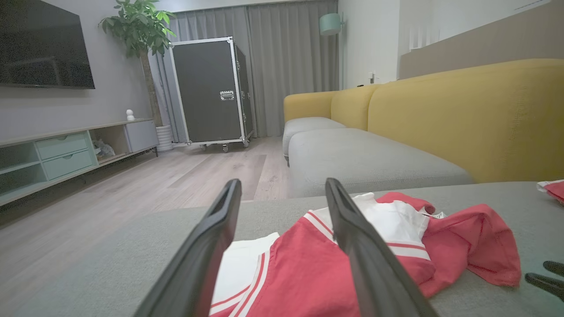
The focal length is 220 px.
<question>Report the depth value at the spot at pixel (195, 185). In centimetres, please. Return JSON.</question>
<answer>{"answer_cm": 167.1}</answer>
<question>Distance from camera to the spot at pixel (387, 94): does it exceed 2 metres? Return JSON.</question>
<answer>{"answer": false}</answer>
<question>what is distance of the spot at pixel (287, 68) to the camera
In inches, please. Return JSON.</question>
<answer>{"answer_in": 135.8}</answer>
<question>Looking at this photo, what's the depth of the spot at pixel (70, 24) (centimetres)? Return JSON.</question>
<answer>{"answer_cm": 185.1}</answer>
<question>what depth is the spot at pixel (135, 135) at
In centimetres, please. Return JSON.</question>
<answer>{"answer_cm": 235.7}</answer>
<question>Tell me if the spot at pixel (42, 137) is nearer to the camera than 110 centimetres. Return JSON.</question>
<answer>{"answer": false}</answer>
